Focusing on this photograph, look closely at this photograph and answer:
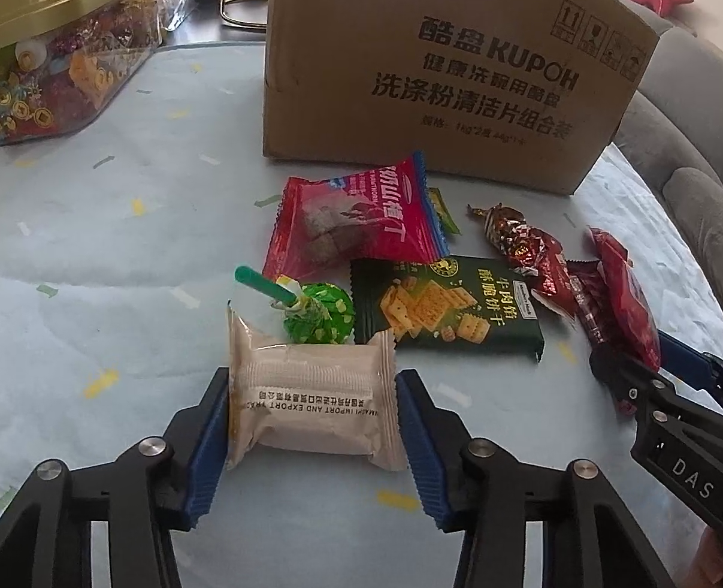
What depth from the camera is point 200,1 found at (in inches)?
16.66

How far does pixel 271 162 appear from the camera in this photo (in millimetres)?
192

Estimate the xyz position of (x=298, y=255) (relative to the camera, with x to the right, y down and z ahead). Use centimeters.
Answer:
(-2.5, -1.5, 14.4)

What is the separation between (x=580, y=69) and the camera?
0.154 metres

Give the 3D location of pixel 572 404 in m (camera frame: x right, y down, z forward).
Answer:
(0.099, 0.051, 0.145)

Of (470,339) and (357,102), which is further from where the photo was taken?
(357,102)

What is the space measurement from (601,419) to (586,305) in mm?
61

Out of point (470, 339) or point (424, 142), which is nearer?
point (470, 339)

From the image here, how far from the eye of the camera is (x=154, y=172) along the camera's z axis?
0.562 feet

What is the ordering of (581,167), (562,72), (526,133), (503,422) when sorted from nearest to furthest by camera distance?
(503,422), (562,72), (526,133), (581,167)

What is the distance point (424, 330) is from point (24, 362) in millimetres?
162

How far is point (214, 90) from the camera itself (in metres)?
0.235

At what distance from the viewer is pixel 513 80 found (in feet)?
0.529

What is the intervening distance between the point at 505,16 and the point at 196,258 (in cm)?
18.6

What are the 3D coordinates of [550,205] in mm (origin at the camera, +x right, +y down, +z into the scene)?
(136, -61, 234)

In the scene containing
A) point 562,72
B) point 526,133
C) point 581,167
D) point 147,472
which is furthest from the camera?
point 581,167

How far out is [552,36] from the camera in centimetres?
13.8

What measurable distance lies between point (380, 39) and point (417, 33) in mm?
18

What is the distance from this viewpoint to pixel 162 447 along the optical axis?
0.070 m

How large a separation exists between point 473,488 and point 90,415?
0.122 metres

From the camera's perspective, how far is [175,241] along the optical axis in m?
0.148

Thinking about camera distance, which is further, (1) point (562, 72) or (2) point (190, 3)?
(2) point (190, 3)

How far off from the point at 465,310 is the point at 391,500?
0.080 metres
